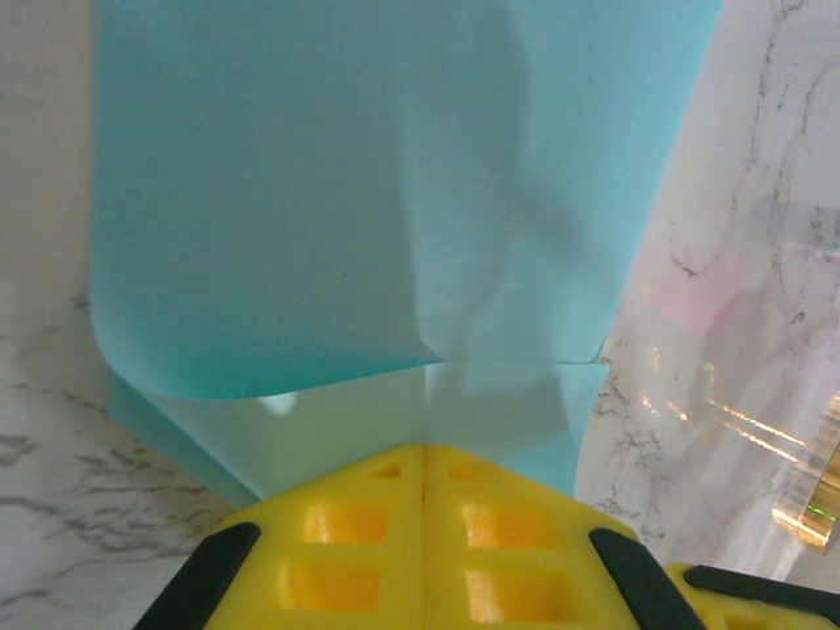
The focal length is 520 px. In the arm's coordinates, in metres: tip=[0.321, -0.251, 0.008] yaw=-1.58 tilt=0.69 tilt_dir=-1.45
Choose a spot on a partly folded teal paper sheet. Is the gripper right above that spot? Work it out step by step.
Partly folded teal paper sheet: at (394, 197)
Going straight down, the gripper lands at: (423, 472)
Gap right in the picture ≈ -0.005 m
Gap up in the picture ≈ 0.052 m
Picture right, in the arm's axes = (cos(yaw), sin(yaw)) = (cos(-1.58), sin(-1.58)) = (-0.009, -1.000)
Picture up, in the arm's axes = (-sin(yaw), cos(yaw)) = (1.000, -0.009)
Move = gap right × picture right + gap up × picture up = -0.005 × (-0.009, -1.000) + 0.052 × (1.000, -0.009) = (0.052, 0.005) m
New position = tip + move = (0.321, -0.251) + (0.052, 0.005) = (0.373, -0.246) m
Distance to move = √(0.052² + 0.005²) = 0.052 m
Lined up (within 0.02 m)? 0.052 ≥ 0.02, so no
